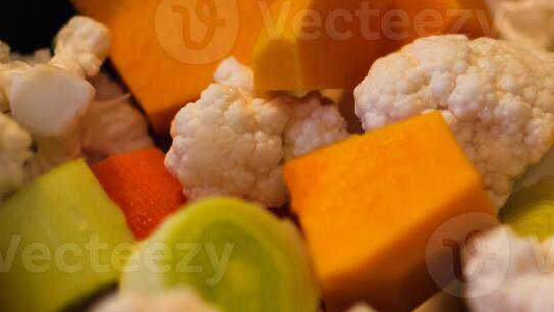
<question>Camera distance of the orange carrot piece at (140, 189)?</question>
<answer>28.5 centimetres</answer>
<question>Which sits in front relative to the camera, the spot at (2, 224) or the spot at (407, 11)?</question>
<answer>The spot at (2, 224)</answer>
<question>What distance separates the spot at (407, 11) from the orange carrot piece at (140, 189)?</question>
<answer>5.4 centimetres</answer>
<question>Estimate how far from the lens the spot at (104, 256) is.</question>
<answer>26.1 centimetres</answer>
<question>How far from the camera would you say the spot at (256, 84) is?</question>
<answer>28.4 centimetres</answer>
